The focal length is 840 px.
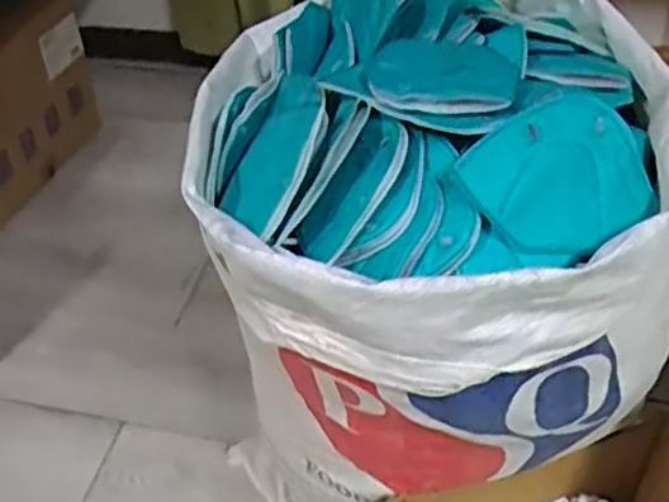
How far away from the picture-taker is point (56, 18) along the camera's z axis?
1.63 m

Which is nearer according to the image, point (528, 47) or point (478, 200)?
point (478, 200)

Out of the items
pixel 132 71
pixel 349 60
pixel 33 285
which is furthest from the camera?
pixel 132 71

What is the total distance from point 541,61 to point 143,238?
99.6 cm

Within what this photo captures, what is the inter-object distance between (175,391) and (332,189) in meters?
0.70

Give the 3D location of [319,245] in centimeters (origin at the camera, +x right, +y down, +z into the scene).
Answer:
(-1.0, -0.4, 59.6)

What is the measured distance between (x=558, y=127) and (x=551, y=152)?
0.72 inches

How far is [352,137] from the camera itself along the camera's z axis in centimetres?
60.1

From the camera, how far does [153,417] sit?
1.21 m

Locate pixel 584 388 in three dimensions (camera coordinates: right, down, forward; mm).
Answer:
(184, 101, 628)

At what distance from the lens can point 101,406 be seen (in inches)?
47.98

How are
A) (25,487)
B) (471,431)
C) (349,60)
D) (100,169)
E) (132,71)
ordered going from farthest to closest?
(132,71) > (100,169) > (25,487) > (349,60) > (471,431)

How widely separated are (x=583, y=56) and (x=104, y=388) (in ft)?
2.78

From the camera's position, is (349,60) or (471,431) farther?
(349,60)

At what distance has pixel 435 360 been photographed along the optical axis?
0.56 metres

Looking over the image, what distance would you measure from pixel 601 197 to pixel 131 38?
1523mm

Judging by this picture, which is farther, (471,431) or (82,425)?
(82,425)

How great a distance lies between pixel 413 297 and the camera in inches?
20.77

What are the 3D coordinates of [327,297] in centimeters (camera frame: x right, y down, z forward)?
(-0.5, 3.0, 54.6)

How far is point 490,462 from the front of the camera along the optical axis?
697 millimetres

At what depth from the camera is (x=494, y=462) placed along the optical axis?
69.8 cm

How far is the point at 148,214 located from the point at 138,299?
0.21m

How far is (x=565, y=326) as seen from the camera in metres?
0.55
